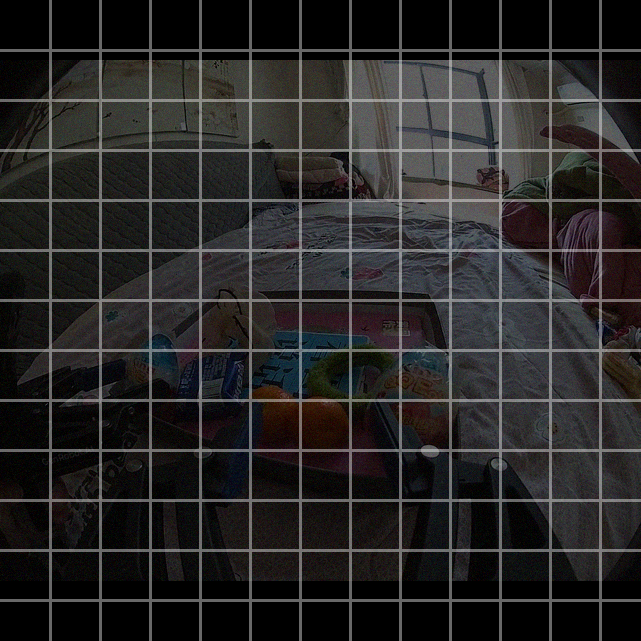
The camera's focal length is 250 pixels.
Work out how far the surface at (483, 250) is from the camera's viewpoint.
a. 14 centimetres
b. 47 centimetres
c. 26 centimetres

b.

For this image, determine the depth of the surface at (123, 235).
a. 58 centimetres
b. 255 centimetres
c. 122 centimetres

a.

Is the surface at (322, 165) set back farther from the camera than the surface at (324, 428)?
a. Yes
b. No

a.

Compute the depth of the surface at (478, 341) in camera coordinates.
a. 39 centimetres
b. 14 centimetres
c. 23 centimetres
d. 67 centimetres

c.

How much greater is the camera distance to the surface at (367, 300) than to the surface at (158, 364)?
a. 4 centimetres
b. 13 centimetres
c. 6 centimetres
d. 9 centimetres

b.

